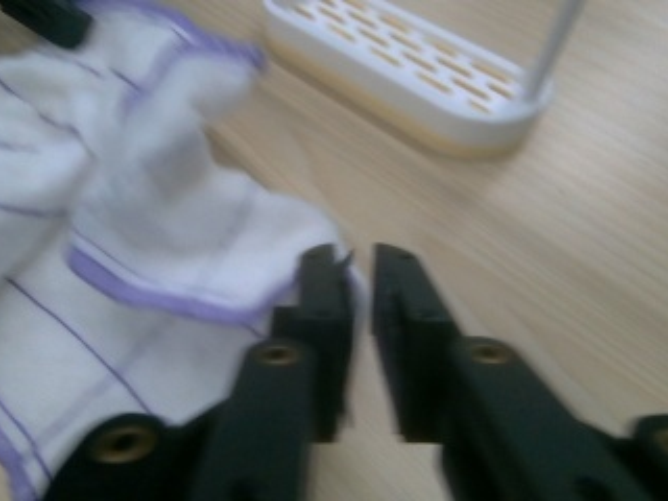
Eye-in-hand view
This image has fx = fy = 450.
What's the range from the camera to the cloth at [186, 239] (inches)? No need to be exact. 6 in
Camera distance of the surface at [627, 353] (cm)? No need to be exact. 17 cm
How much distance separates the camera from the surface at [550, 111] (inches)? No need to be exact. 9 in
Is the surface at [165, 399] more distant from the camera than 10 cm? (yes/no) yes
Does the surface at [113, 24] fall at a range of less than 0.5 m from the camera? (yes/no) yes
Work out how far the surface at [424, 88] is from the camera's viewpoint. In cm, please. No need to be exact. 21 cm
